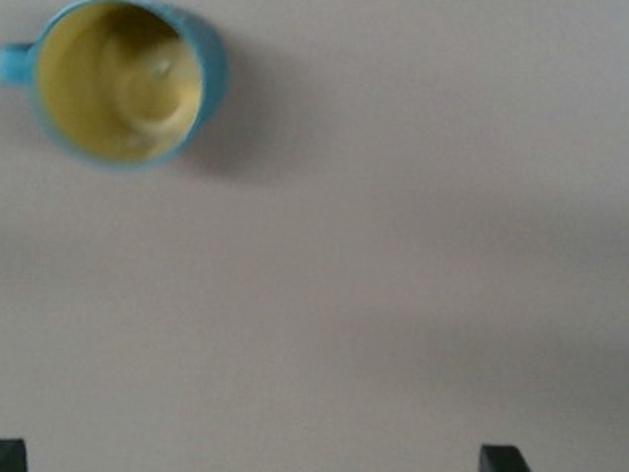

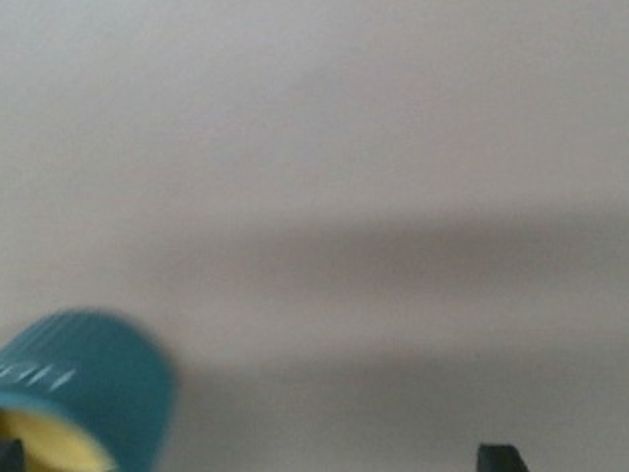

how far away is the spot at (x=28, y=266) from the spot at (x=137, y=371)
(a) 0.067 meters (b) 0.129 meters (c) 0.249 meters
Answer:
a
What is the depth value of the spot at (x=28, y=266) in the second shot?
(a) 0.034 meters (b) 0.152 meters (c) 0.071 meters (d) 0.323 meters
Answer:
d
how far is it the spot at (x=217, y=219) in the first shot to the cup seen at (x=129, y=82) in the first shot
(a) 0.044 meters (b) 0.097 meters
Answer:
b
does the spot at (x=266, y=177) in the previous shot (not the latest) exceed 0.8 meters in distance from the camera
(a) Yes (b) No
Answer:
b
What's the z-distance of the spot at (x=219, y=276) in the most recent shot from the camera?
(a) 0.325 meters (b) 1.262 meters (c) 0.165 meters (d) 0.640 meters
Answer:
a
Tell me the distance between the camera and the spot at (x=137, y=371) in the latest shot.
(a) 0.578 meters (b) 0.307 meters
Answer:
b
